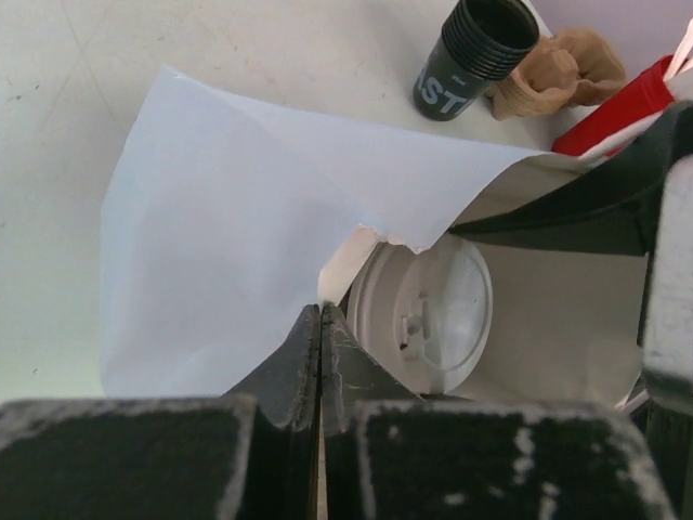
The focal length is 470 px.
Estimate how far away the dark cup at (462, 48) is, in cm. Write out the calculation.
Physical size ≈ 7.8 cm
Opposite edges: (442, 28), (495, 82)
Apparent size = √((495 − 442)² + (82 − 28)²) = 76 px
Depth = focal length × physical size / apparent size = 470 × 7.8 / 76 = 48.2 cm
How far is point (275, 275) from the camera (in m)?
0.17
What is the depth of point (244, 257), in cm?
18.0
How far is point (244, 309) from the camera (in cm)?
18.2
